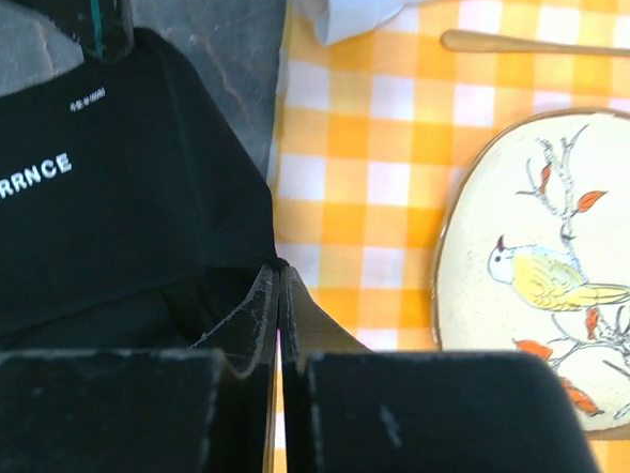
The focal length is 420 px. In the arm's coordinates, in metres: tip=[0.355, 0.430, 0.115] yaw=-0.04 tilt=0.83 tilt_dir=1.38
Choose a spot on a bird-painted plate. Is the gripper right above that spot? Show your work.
Bird-painted plate: at (544, 280)
Going straight down, the gripper lands at: (257, 248)
Error right in the image ≈ 0.178 m
Error up in the image ≈ -0.025 m
Image right, in the arm's axes = (cos(yaw), sin(yaw)) = (cos(-0.04), sin(-0.04)) = (0.999, -0.040)
Image up, in the arm's axes = (-sin(yaw), cos(yaw)) = (0.040, 0.999)
Move = error right × image right + error up × image up = 0.178 × (0.999, -0.040) + (-0.025) × (0.040, 0.999) = (0.177, -0.032) m
New position = tip + move = (0.355, 0.430) + (0.177, -0.032) = (0.532, 0.398) m
Length of the move = √(0.177² + (-0.032)²) = 0.180 m
Lined up (within 0.02 m)? 0.180 ≥ 0.02, so no
